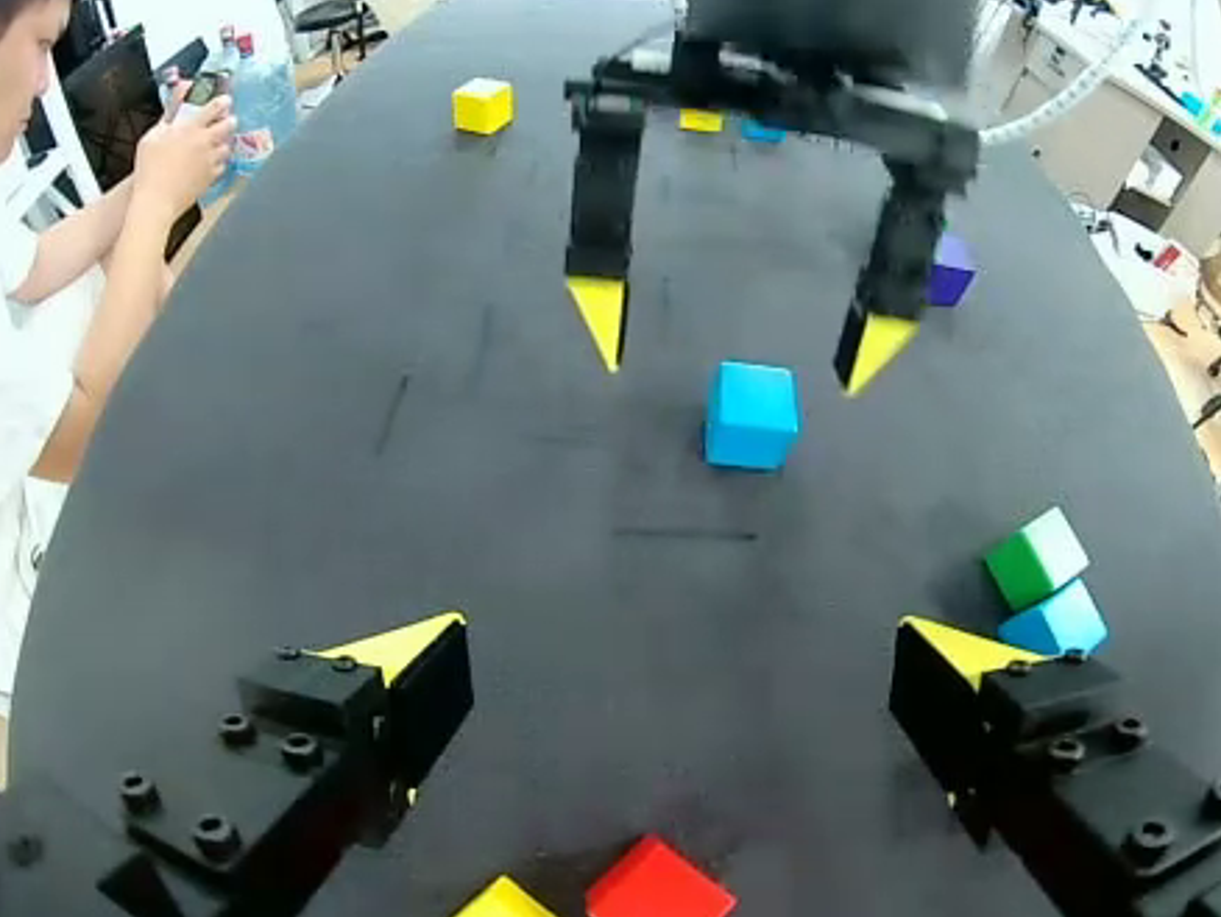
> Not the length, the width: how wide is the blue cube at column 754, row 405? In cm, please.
Maybe 3.4 centimeters.
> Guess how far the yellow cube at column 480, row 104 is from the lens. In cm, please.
I'd estimate 34.2 centimeters.
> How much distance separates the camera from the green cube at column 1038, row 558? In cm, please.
Approximately 20.1 centimeters.
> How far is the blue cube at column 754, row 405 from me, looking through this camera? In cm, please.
Close to 22.2 centimeters.
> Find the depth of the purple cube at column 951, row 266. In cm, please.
29.5 centimeters.
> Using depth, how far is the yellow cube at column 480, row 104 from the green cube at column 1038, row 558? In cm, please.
Roughly 41.2 centimeters.
